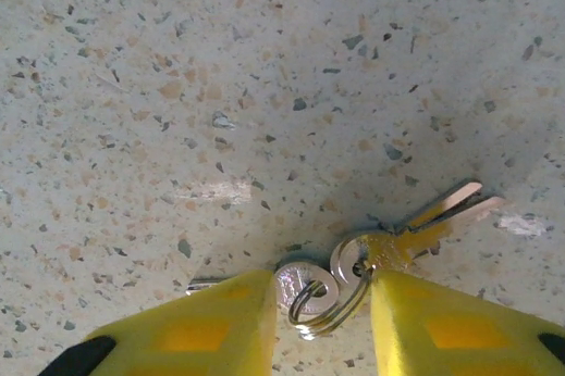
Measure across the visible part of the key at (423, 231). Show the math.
Physical span ≈ 4.2 cm
Edges: (333, 273), (497, 197)
Span in the image = sqrt((497 - 333)^2 + (273 - 197)^2) = 181 px
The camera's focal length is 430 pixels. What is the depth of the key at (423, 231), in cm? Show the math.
Depth = focal length * physical span / span in the image = 430 * 4.2 / 181 = 10.0 cm
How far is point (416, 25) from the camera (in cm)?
8.6
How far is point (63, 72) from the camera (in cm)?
10.1
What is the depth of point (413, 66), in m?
0.088
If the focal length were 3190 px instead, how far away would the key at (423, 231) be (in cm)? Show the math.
Depth = focal length * physical span / span in the image = 3190 * 4.2 / 181 = 74.0 cm
